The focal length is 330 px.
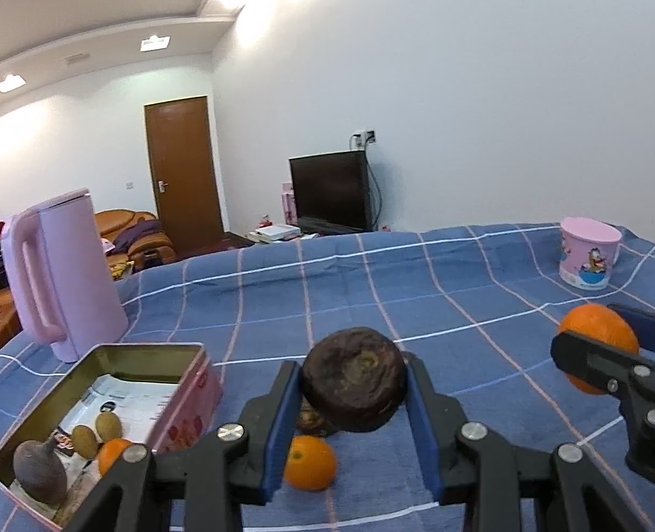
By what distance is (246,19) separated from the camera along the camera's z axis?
2.63m

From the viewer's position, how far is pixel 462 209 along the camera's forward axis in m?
1.35

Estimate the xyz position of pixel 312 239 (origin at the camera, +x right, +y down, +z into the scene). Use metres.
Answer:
(-0.022, -0.039, 0.492)

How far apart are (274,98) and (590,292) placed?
2.73m

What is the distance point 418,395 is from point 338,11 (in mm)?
2202

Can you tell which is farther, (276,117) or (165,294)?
(276,117)

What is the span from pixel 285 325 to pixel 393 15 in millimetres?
1665

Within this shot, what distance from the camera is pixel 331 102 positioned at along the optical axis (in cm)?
191.4

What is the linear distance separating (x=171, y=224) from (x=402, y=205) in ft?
11.09

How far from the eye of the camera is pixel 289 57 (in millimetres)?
2158

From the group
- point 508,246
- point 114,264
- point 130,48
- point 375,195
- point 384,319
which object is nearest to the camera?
point 384,319

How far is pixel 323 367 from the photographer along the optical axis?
109 millimetres

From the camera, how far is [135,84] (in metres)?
3.26

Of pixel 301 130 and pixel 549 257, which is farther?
pixel 301 130

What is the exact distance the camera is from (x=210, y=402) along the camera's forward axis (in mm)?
244

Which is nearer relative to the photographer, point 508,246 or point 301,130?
point 508,246

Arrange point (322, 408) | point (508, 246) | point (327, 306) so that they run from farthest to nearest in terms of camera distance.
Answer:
point (508, 246) > point (327, 306) > point (322, 408)

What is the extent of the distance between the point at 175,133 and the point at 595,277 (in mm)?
4527

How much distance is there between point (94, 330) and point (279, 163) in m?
2.54

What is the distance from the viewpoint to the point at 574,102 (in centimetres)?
77.1

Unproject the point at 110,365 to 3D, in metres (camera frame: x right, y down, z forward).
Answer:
(-0.240, 0.104, 0.292)

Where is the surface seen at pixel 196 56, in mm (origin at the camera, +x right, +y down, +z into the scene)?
(-1861, -2918, 3623)

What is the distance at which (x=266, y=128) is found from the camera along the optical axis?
2760 mm
